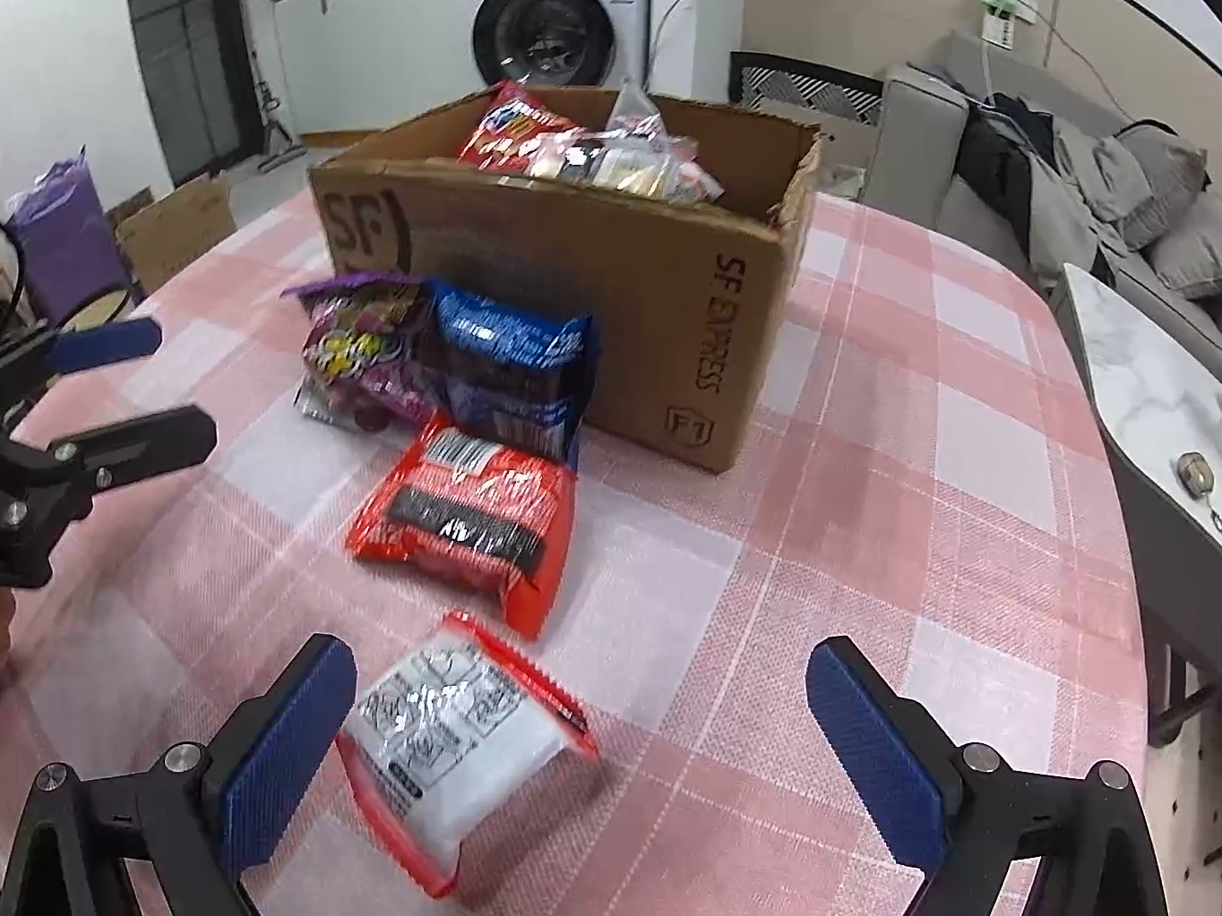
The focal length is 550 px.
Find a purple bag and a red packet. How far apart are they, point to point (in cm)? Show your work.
Purple bag: pixel (368, 358), depth: about 21.1 cm
Red packet: pixel (471, 506), depth: about 18.9 cm
Gap across the image: about 7.8 cm
Depth gap = 21.1 - 18.9 = 2.2 cm
Total distance = sqrt(gap across the image^2 + depth gap^2) = sqrt(7.8^2 + 2.2^2) = 8.1 cm
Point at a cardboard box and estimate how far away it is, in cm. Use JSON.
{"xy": [646, 300], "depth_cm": 17.6}
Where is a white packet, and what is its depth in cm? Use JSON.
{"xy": [449, 743], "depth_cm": 13.7}
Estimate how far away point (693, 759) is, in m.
0.157
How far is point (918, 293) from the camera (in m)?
0.332
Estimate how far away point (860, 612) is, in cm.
18.7
